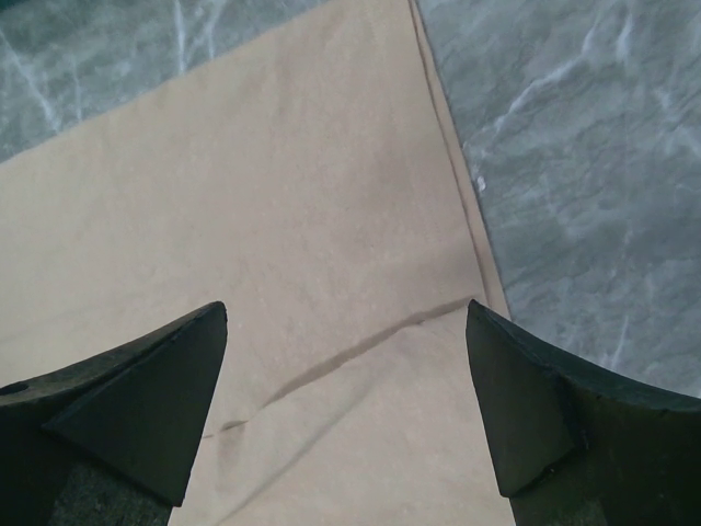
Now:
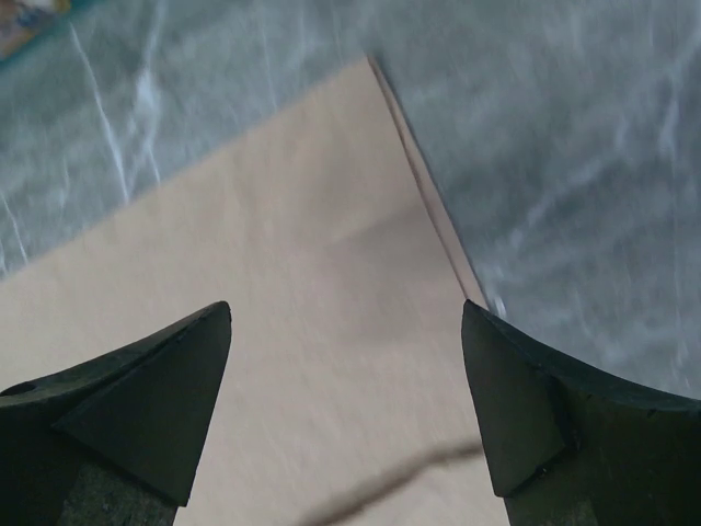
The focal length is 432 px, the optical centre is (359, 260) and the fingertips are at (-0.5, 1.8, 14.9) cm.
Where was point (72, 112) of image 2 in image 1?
out of view
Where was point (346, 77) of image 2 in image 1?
out of view
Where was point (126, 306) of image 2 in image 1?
[160, 167]
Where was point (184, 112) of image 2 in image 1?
[245, 3]
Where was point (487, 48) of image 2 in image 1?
out of view
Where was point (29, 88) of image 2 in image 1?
out of view
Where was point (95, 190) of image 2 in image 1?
[156, 62]
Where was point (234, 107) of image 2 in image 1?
[286, 3]
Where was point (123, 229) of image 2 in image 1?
[173, 96]
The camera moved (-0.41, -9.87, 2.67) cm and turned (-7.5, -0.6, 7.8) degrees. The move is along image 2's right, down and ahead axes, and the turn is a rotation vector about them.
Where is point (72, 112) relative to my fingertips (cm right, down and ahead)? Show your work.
In image 1: out of view, so can't triangulate
Depth ≈ 20.6 cm
Right of the camera ≈ -13.9 cm
Down from the camera ≈ -7.2 cm
From the fingertips = (right, down, depth) - fingertips = (-13.9, -7.2, 20.6) - (-0.5, 1.8, 14.9) = (-13.4, -9.0, 5.7) cm
If I closed now, would that point be between the fingertips? no
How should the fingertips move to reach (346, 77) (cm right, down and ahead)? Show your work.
In image 1: out of view, so can't triangulate
Depth ≈ 17.6 cm
Right of the camera = (x - centre x) · depth / focal length = (346 - 359) · 17.6 / 432 = -0.5 cm
Down from the camera = (y - centre y) · depth / focal length = (77 - 260) · 17.6 / 432 = -7.5 cm
From the fingertips = (right, down, depth) - fingertips = (-0.5, -7.5, 17.6) - (-0.5, 1.8, 14.9) = (0.0, -9.3, 2.7) cm
If I closed now, would that point be between the fingertips? no
